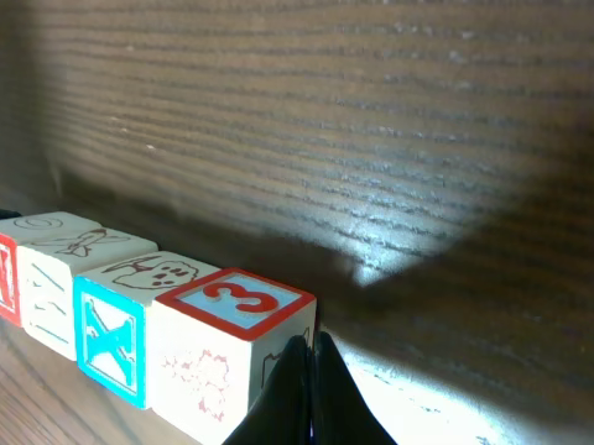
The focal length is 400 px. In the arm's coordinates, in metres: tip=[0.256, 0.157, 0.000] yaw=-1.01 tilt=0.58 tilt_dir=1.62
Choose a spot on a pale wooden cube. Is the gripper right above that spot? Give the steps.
Pale wooden cube: pixel (225, 320)
Going straight down, the gripper lands at: (299, 368)
Offset right in the image ≈ -0.011 m
Offset up in the image ≈ 0.014 m
Image right, in the arm's axes = (cos(yaw), sin(yaw)) = (cos(-1.01), sin(-1.01)) = (0.532, -0.847)
Image up, in the arm's axes = (-sin(yaw), cos(yaw)) = (0.847, 0.532)
Move = offset right · image right + offset up · image up = -0.011 · (0.532, -0.847) + 0.014 · (0.847, 0.532) = (0.006, 0.017) m
New position = tip + move = (0.256, 0.157) + (0.006, 0.017) = (0.262, 0.174) m
Distance to move = √(0.006² + 0.017²) = 0.018 m
Lined up (within 0.02 m)? 0.018 < 0.02, so yes
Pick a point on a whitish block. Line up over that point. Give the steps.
Whitish block: pixel (0, 235)
Going straight down, the gripper lands at: (299, 368)
Offset right in the image ≈ -0.100 m
Offset up in the image ≈ 0.025 m
Image right, in the arm's axes = (cos(yaw), sin(yaw)) = (cos(-1.01), sin(-1.01)) = (0.532, -0.847)
Image up, in the arm's axes = (-sin(yaw), cos(yaw)) = (0.847, 0.532)
Move = offset right · image right + offset up · image up = -0.100 · (0.532, -0.847) + 0.025 · (0.847, 0.532) = (-0.032, 0.098) m
New position = tip + move = (0.256, 0.157) + (-0.032, 0.098) = (0.224, 0.255) m
Distance to move = √((-0.032)² + 0.098²) = 0.103 m
Lined up already (within 0.02 m)? 0.103 ≥ 0.02, so no
